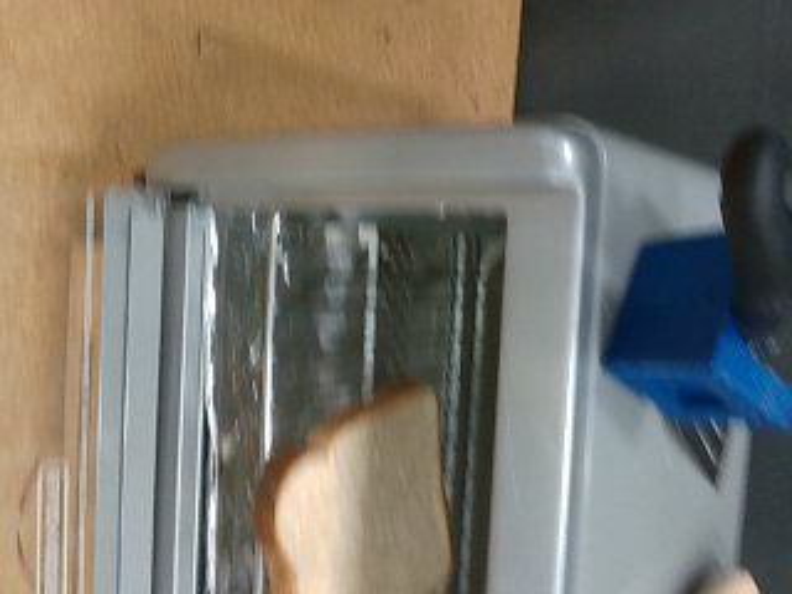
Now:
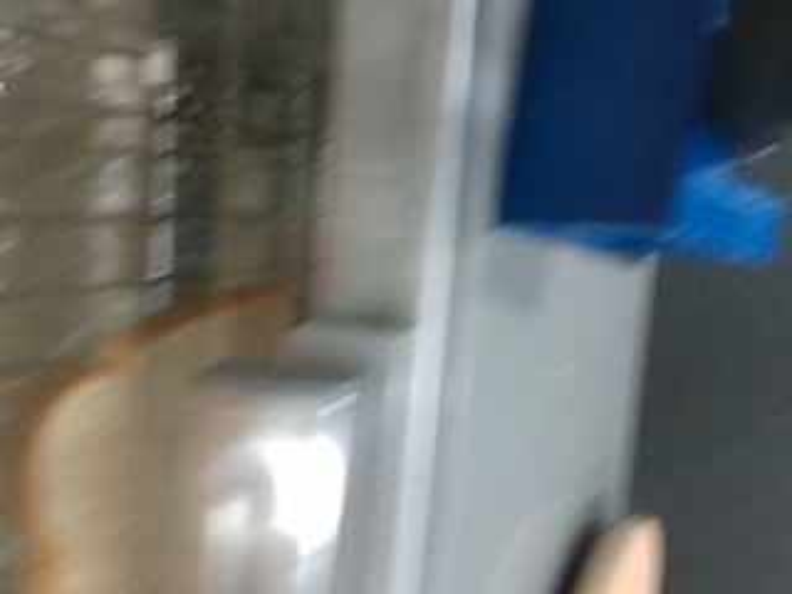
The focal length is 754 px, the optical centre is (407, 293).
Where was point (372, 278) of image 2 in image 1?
[526, 408]
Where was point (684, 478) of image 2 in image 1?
out of view
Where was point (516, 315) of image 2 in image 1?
[623, 430]
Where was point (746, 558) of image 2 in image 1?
out of view
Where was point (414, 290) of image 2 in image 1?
[552, 417]
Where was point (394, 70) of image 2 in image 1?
[539, 286]
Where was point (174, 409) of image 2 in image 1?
[384, 485]
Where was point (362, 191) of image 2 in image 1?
[520, 356]
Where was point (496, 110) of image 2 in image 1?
[603, 302]
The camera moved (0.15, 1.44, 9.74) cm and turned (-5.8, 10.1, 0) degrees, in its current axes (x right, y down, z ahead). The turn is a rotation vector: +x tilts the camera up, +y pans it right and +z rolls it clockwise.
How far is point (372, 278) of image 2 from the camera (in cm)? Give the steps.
Same point in image 1: (526, 408)
Lens distortion: small
With the camera's turn undone = (526, 408) rotated by (5.8, -10.1, 0) degrees = (391, 330)
Disparity in y = 330 − 278 = 52 px
Pixels from centre = 330 − 293 = 37 px
Depth = (focal length × move down − pixels from centre × move ahead) ÷ disparity = (754 × 1.44 − 37 × 9.74) ÷ 52 = (1085.76 − 360.38) ÷ 52 = 725.38 ÷ 52 = 13.9 cm
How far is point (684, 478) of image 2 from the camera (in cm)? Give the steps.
Same point in image 1: out of view, so can't triangulate
Depth ≈ 44.2 cm
